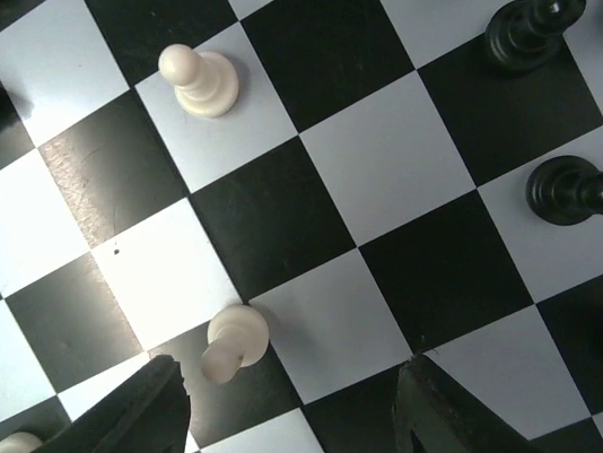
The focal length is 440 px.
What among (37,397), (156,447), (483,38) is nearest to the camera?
(156,447)

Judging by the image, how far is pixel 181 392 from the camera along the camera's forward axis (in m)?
0.09

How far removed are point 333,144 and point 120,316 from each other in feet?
0.24

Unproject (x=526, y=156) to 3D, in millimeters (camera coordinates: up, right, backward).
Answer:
(16, 53, -104)

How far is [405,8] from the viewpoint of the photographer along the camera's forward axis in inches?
4.07

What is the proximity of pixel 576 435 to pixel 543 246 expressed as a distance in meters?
0.05

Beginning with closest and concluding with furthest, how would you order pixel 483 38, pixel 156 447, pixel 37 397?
pixel 156 447, pixel 483 38, pixel 37 397

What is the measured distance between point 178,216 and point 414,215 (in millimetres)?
60

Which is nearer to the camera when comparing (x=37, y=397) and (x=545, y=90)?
(x=545, y=90)

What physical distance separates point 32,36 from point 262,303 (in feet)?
0.31

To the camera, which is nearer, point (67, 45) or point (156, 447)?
point (156, 447)

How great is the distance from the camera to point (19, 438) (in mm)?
125

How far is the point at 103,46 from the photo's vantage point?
0.367 feet

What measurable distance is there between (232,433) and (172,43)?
10.4cm

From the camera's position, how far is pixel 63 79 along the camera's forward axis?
11.4 cm

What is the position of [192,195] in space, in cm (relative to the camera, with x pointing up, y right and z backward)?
(0.8, -2.8, -11.4)

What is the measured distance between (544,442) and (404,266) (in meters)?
0.06

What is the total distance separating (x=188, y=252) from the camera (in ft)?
0.38

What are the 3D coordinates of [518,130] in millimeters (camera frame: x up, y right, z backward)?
(22, 51, -104)

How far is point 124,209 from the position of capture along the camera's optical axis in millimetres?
116

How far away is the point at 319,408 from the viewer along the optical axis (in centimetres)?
11.7

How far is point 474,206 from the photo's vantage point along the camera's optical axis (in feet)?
0.35
